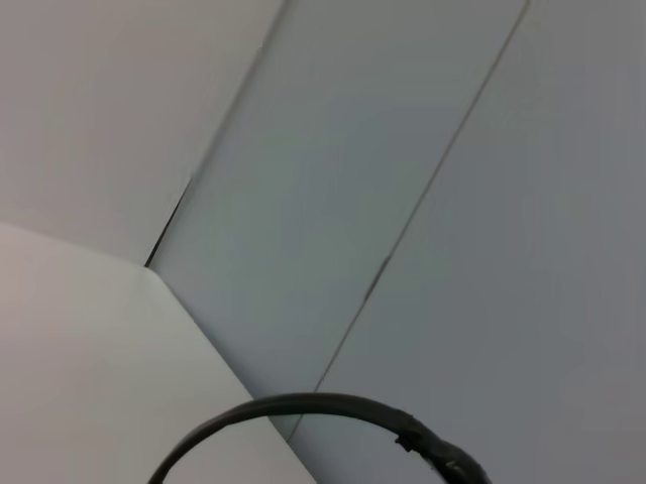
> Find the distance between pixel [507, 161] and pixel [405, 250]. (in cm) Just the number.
11.6
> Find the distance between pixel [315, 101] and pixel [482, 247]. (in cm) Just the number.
29.7
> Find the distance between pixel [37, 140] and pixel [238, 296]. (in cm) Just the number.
29.0
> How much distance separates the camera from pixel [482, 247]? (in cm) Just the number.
48.7
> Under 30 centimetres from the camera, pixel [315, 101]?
Nope.
